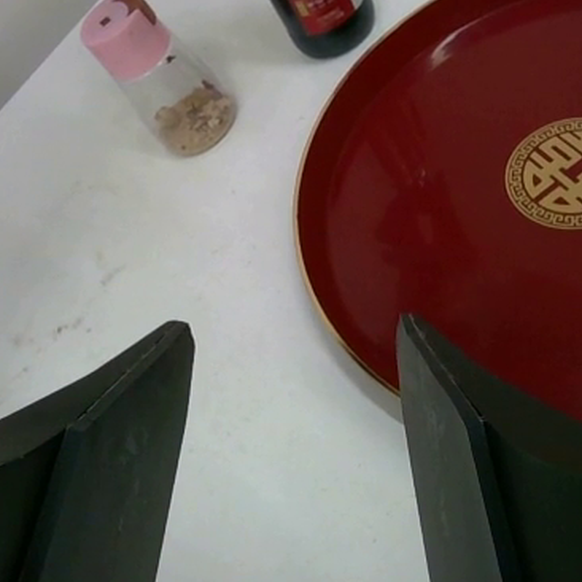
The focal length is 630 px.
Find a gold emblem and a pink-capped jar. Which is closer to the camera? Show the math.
Gold emblem: pixel (578, 174), depth ≈ 32.2 cm
Pink-capped jar: pixel (172, 89), depth ≈ 41.7 cm
Depths: 32.2 < 41.7
Closer: gold emblem
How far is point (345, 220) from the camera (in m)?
0.368
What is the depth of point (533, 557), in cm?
5.9
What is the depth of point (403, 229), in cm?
34.9
